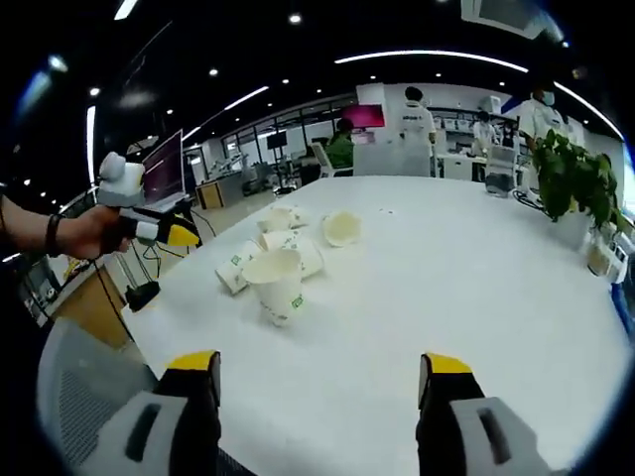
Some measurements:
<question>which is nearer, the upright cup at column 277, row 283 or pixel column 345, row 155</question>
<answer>upright cup at column 277, row 283</answer>
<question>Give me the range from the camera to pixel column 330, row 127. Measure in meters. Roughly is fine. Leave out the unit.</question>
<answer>4.67</answer>
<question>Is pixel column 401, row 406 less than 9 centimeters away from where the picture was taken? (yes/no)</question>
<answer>no</answer>
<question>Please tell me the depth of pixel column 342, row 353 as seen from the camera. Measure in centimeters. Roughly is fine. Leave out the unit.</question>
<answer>22</answer>
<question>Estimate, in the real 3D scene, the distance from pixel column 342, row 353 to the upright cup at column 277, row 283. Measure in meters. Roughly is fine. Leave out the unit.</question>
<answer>0.11</answer>
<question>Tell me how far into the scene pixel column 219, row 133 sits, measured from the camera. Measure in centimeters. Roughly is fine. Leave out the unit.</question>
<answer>484</answer>
